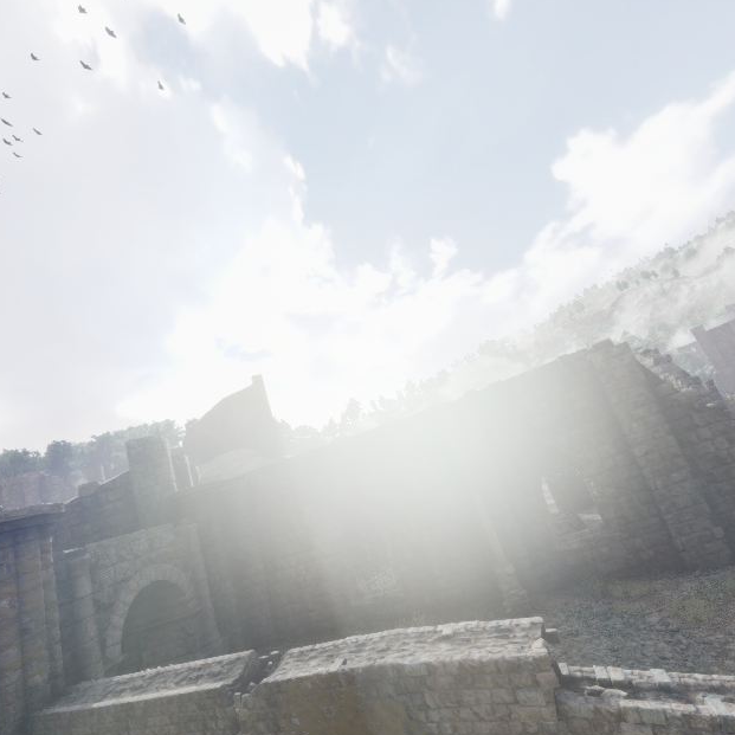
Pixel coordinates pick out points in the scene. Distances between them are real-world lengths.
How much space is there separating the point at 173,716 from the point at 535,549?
11099mm

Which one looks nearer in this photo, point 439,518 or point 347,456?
point 439,518

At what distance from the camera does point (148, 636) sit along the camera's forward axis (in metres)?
12.7

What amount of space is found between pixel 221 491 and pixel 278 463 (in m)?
2.71

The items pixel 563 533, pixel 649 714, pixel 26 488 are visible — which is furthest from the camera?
pixel 26 488

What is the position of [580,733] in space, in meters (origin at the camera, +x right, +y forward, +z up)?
(2.28, 4.01, -3.93)

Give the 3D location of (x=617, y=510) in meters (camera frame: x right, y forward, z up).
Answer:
(8.16, 12.35, -4.74)

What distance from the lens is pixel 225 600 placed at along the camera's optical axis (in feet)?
45.9

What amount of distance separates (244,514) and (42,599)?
7.39 meters

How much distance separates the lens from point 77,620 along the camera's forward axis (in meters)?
9.18

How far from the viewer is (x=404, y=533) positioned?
1382 centimetres

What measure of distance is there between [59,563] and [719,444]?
1919 cm

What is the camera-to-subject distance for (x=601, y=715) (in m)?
3.97

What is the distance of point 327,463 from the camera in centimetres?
1517

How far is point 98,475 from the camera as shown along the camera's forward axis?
41.1 metres

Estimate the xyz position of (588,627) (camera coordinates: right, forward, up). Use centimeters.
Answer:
(561, 953, -664)

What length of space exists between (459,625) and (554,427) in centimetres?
984

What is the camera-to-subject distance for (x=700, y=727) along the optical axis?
371 centimetres

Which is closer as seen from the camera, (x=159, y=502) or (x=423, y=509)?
(x=423, y=509)

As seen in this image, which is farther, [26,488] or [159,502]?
[26,488]

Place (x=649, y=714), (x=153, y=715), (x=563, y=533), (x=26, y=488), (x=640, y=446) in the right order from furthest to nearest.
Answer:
(x=26, y=488) > (x=563, y=533) > (x=640, y=446) > (x=153, y=715) > (x=649, y=714)

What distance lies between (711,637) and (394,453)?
937 cm

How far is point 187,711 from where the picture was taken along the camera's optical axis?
6.00 metres
